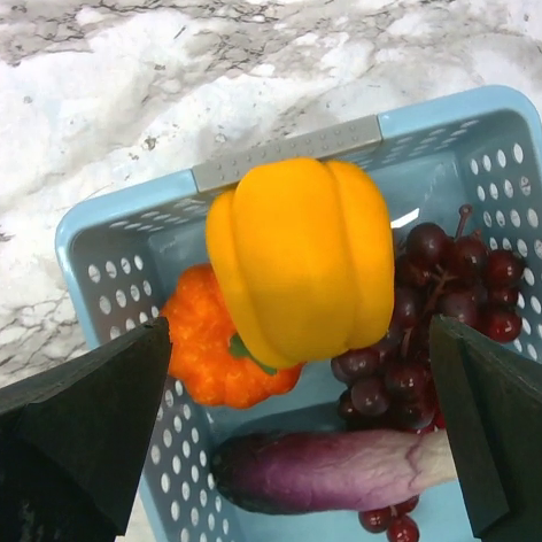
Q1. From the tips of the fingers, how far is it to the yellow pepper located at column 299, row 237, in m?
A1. 0.037

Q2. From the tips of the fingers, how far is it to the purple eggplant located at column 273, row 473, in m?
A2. 0.114

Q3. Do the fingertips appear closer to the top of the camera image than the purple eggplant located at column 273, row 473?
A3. yes

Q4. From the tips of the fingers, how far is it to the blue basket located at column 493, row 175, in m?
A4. 0.140

